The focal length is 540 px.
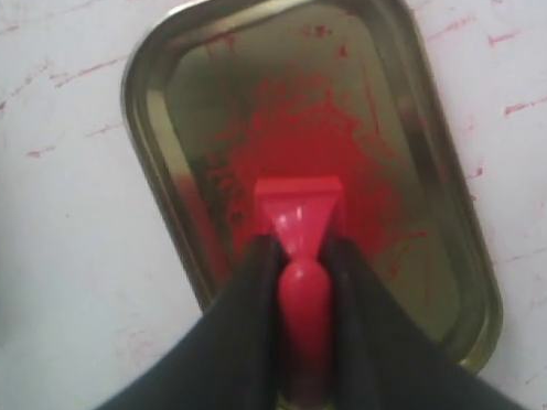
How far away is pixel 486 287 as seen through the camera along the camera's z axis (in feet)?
0.55

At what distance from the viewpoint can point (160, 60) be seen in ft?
0.48

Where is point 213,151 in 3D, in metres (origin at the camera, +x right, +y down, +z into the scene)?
(-0.017, -0.015, 0.154)

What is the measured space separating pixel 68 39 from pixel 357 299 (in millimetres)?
109

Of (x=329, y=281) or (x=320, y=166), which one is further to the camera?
(x=320, y=166)

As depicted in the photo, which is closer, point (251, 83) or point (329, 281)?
point (329, 281)

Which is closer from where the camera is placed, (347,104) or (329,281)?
(329,281)

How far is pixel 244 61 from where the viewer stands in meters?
0.15

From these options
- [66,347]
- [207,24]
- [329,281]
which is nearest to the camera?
[329,281]

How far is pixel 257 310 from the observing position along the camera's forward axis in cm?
8.8

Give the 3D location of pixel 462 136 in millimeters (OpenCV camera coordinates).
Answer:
(56, -20, 156)

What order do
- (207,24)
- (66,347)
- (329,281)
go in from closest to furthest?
(329,281)
(207,24)
(66,347)

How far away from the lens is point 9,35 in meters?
0.15

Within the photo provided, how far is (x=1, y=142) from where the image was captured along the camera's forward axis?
0.15m

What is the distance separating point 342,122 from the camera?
15.3 centimetres

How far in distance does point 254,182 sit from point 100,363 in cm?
7.1

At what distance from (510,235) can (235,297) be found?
106 millimetres

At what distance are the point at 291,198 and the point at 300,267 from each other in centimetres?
2.0

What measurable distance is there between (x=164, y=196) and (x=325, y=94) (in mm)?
54

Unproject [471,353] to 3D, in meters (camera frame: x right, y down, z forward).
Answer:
(0.062, 0.046, 0.172)

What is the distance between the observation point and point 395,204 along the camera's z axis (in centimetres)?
15.9

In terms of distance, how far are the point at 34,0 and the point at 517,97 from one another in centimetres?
13.7

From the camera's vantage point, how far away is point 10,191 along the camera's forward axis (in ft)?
0.52
